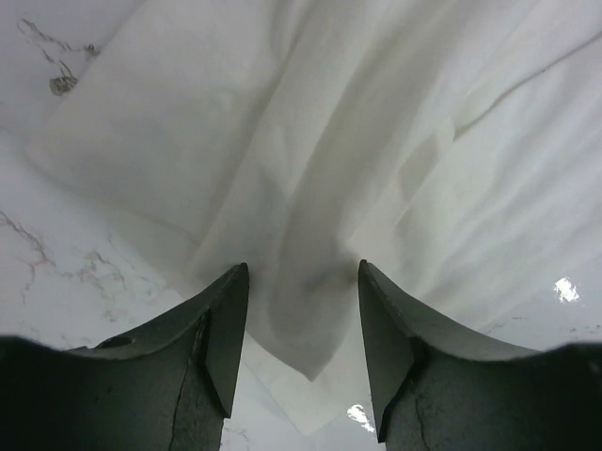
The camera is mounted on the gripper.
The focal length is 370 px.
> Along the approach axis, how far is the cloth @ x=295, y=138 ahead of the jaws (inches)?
1.4 in
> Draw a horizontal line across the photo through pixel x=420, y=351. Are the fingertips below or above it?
above
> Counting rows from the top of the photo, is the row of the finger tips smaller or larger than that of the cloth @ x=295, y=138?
larger
